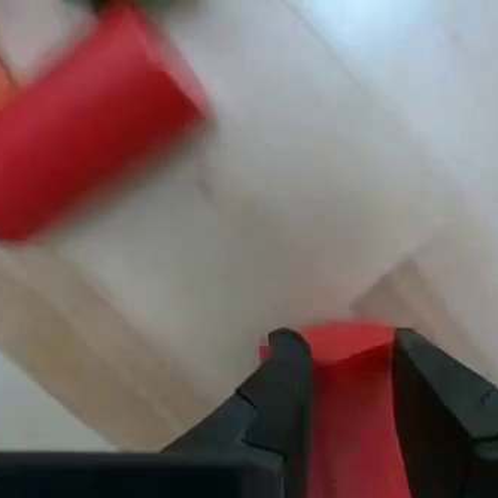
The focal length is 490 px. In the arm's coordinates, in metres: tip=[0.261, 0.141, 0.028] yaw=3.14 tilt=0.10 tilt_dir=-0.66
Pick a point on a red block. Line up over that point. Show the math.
Red block: pixel (345, 410)
Going straight down, the gripper lands at: (345, 349)
Offset right in the picture ≈ 0.000 m
Offset up in the picture ≈ -0.013 m
Picture right, in the arm's axes = (cos(yaw), sin(yaw)) = (cos(3.14), sin(3.14)) = (-1.000, 0.002)
Picture up, in the arm's axes = (-sin(yaw), cos(yaw)) = (-0.002, -1.000)
Move = offset right × picture right + offset up × picture up = 0.000 × (-1.000, 0.002) + (-0.013) × (-0.002, -1.000) = (0.000, 0.013) m
Target = tip + move = (0.261, 0.141) + (0.000, 0.013) = (0.261, 0.154) m
Length of the move = √(0.000² + 0.013²) = 0.013 m
Already lined up (within 0.02 m)? 0.013 < 0.02, so yes
